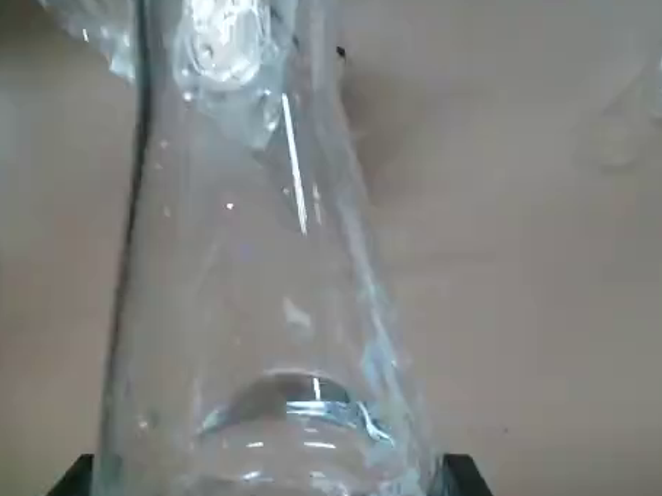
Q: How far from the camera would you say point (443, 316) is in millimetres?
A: About 477 millimetres.
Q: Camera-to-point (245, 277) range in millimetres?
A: About 404 millimetres.
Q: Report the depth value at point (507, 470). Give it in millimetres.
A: About 469 millimetres.
